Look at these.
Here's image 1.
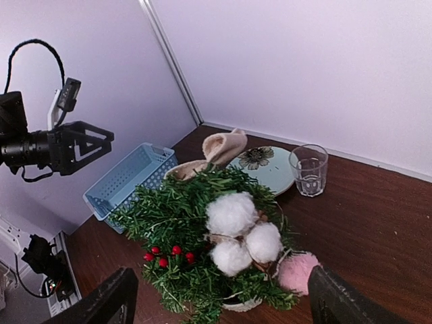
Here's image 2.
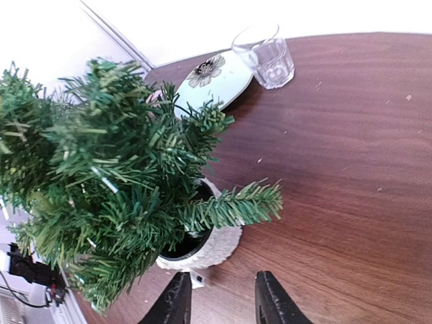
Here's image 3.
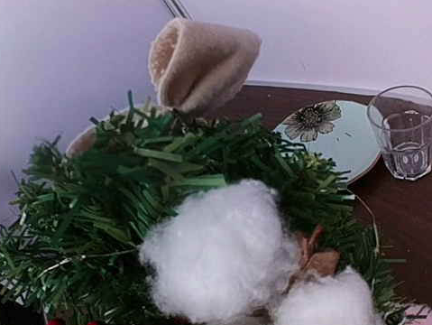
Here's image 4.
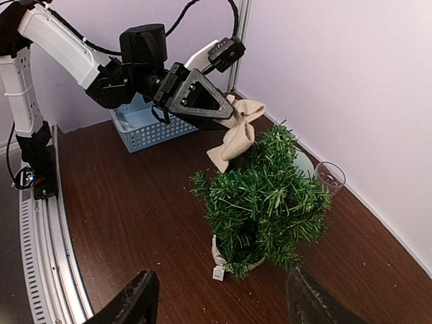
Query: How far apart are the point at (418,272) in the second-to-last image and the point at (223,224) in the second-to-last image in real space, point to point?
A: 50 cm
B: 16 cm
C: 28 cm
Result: C
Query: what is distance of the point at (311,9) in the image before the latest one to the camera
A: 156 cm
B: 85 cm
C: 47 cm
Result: C
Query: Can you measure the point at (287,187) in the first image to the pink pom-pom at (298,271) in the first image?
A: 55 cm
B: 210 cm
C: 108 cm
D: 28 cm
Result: D
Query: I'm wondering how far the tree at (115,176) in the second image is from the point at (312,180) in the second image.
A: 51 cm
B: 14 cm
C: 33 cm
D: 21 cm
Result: D
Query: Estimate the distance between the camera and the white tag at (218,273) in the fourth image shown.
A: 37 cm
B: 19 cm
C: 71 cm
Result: A
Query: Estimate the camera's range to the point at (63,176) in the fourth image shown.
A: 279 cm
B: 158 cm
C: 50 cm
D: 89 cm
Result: C
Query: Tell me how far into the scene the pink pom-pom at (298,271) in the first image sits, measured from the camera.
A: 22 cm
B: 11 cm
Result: A
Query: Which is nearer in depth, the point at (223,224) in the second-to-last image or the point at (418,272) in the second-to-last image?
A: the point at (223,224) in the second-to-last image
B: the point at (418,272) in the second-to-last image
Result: A
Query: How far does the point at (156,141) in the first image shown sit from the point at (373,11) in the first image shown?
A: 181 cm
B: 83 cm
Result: B
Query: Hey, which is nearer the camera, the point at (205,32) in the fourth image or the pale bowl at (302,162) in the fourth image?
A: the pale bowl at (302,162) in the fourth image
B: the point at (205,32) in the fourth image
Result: A
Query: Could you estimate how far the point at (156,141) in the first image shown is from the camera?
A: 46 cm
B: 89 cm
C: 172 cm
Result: B
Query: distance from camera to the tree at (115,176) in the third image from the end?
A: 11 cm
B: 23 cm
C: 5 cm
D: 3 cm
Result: A
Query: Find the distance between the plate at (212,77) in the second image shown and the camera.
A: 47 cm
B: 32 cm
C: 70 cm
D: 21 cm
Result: A
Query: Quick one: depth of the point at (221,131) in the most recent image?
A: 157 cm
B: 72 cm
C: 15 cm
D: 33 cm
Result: B
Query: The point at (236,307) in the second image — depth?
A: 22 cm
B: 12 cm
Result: A
